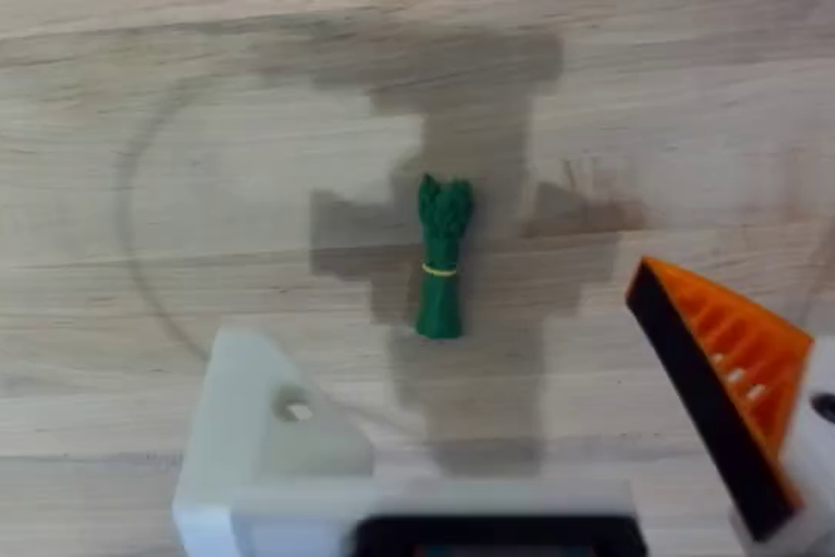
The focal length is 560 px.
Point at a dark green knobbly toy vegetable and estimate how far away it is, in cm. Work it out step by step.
Pixel: (443, 200)
Edges: (443, 338), (445, 185)
Size in the image = sqrt((445 - 443)^2 + (338 - 185)^2) = 153 px
True size: about 9.4 cm
Depth = focal length * true size / size in the image = 560 * 9.4 / 153 = 34.4 cm
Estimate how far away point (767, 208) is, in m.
0.34
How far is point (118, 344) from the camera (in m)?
0.38
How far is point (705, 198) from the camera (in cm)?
34.4
